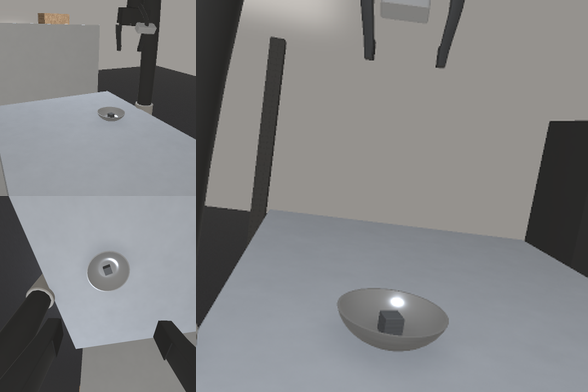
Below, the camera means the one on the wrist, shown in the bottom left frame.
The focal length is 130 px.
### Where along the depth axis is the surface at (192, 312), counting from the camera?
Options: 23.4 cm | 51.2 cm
51.2 cm

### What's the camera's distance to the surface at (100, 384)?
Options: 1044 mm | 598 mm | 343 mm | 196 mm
598 mm

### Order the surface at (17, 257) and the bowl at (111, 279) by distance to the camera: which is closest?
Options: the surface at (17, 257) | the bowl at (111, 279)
the bowl at (111, 279)

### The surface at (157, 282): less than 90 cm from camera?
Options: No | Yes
Yes

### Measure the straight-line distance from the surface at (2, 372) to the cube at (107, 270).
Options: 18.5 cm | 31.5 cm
31.5 cm

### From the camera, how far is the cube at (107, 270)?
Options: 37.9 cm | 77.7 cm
37.9 cm

